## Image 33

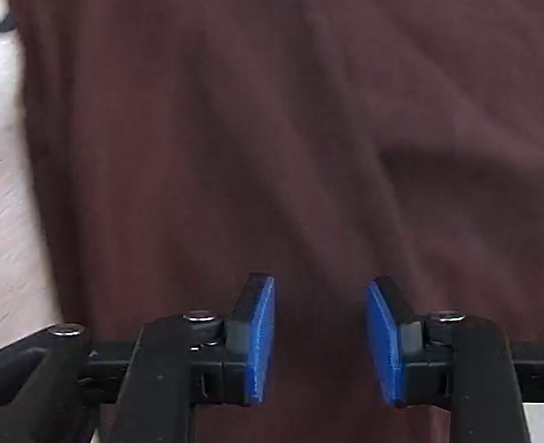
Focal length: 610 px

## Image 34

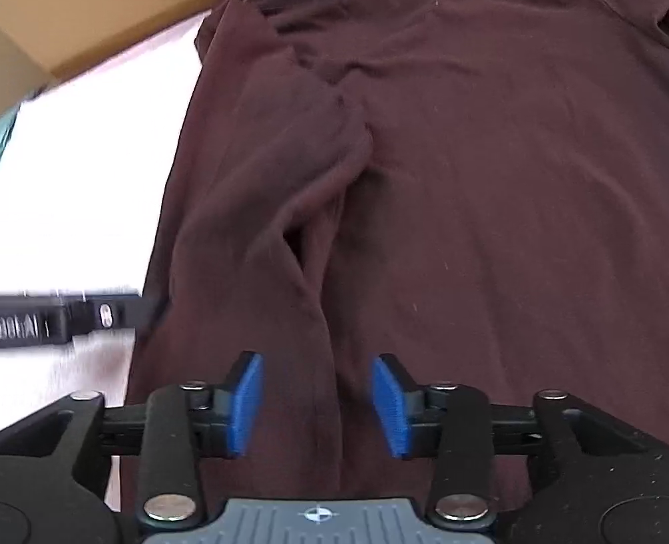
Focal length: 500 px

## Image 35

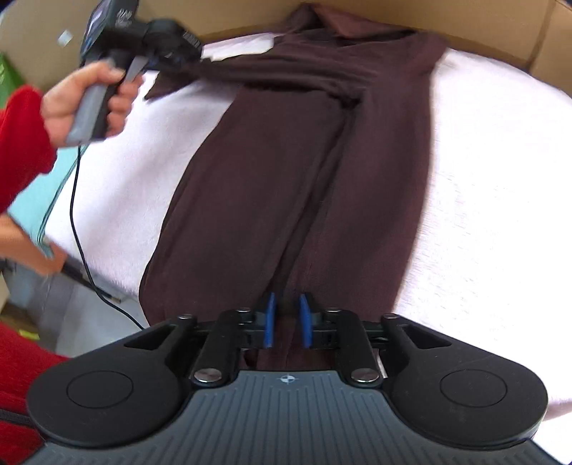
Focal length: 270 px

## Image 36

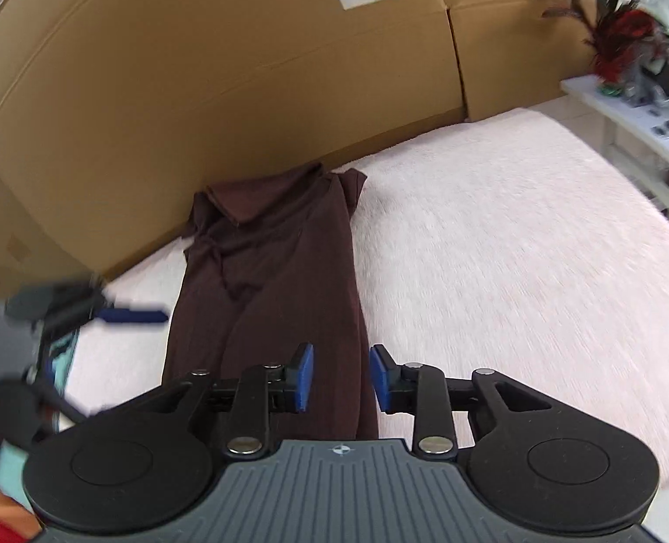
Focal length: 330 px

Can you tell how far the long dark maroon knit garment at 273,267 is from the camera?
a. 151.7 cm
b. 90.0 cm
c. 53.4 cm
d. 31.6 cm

d

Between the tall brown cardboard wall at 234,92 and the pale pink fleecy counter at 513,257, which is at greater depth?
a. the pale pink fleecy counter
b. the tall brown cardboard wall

b

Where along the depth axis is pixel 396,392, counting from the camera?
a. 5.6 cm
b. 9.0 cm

b

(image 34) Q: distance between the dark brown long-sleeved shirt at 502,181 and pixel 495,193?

0.7 cm

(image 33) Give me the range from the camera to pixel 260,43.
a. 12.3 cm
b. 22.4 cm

b

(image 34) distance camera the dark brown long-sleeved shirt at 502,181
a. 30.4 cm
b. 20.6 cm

b

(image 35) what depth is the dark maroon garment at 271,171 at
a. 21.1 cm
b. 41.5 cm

a

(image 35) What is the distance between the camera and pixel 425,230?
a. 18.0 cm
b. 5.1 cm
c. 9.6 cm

a

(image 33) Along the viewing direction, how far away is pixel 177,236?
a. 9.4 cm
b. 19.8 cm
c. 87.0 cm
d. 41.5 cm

b

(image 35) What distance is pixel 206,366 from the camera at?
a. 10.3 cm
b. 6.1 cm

b

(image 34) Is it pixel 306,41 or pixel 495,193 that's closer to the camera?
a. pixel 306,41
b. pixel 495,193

b

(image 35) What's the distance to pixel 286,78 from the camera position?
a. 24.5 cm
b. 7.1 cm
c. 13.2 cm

a

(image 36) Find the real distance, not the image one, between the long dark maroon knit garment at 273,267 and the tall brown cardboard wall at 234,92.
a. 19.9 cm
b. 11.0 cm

a

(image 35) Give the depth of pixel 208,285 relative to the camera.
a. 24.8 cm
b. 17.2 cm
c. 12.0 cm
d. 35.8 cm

b

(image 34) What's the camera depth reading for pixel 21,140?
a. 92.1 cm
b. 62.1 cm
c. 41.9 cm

c

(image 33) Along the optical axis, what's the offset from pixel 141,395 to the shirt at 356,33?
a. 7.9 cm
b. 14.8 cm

b

